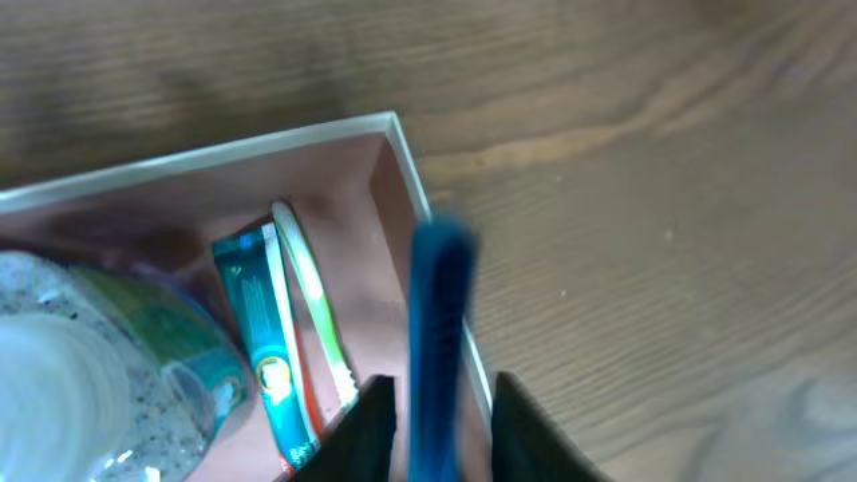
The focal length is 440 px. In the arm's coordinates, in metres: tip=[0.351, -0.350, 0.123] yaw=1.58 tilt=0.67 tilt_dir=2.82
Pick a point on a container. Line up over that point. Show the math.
Container: at (138, 214)
Spot straight below the gripper: (366, 350)
Error right in the image ~ -0.094 m
Error up in the image ~ 0.054 m
Image right, in the arm's axes = (cos(yaw), sin(yaw)) = (cos(1.58), sin(1.58)) = (-0.009, 1.000)
Image up, in the arm's axes = (-sin(yaw), cos(yaw)) = (-1.000, -0.009)
Move = error right * image right + error up * image up = -0.094 * (-0.009, 1.000) + 0.054 * (-1.000, -0.009) = (-0.053, -0.094) m
Target = tip + move = (0.351, -0.350) + (-0.053, -0.094) = (0.298, -0.444) m
Distance to move = sqrt((-0.053)**2 + (-0.094)**2) = 0.108 m
Already lined up (within 0.02 m)? 0.108 >= 0.02, so no
